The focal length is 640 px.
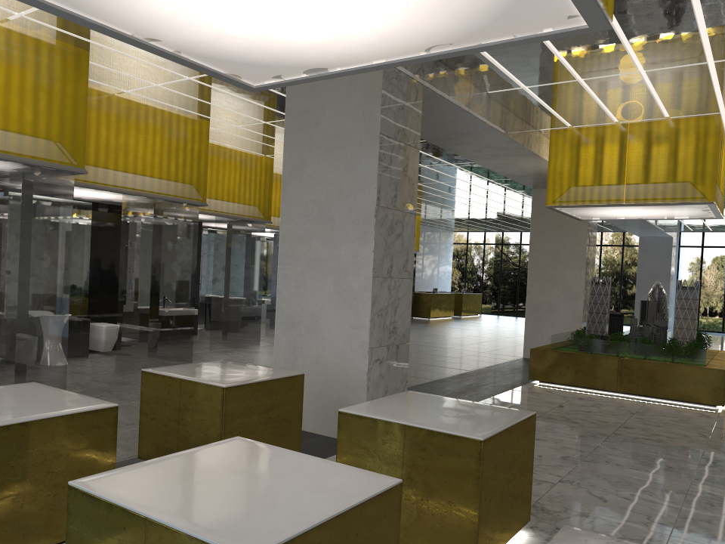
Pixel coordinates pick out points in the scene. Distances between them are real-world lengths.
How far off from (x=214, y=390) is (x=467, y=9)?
4257 mm

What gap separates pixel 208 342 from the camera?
1982 centimetres

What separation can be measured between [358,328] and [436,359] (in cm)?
1101

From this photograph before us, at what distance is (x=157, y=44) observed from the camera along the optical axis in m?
4.96

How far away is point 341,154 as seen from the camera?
9.55 m

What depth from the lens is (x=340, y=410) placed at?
234 inches

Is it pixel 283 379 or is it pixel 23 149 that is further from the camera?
pixel 23 149

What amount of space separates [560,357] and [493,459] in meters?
11.2

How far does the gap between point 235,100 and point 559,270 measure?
1255 cm

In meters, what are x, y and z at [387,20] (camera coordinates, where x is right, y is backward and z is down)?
(0.16, -4.64, -1.74)

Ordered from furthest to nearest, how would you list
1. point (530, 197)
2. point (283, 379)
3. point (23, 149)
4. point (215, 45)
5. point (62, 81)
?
point (530, 197) > point (62, 81) > point (23, 149) > point (283, 379) > point (215, 45)

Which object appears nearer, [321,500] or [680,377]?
[321,500]

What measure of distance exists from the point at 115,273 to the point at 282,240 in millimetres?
8329

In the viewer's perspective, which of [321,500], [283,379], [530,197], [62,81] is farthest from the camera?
[530,197]

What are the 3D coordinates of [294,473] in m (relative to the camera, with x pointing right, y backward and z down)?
(-0.41, -3.92, 1.23)

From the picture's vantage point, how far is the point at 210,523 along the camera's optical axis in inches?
118

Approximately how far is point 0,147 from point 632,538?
914 centimetres

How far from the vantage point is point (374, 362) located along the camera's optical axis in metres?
9.46

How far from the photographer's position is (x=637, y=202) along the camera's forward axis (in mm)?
15325

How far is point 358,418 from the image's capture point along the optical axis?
5852 millimetres

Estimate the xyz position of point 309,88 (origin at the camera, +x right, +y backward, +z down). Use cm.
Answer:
(-80, -984, -277)

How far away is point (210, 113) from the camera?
1441 centimetres

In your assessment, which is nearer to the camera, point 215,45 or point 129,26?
point 129,26
